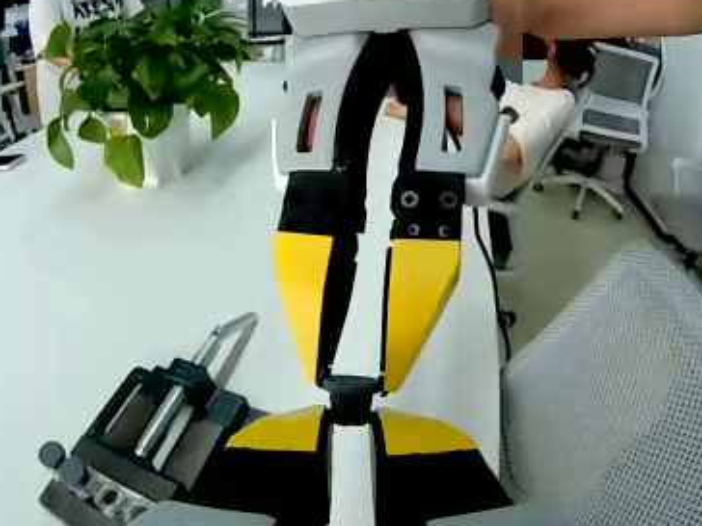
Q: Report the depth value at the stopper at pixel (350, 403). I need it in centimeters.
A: 12.5 cm
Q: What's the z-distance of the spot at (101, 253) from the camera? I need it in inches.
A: 17.6 in
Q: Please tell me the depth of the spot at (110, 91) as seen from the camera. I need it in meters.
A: 0.472 m
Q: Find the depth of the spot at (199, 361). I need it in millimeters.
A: 280 mm
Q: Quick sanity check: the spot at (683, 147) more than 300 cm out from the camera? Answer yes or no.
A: no
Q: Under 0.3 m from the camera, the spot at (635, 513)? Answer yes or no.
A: yes
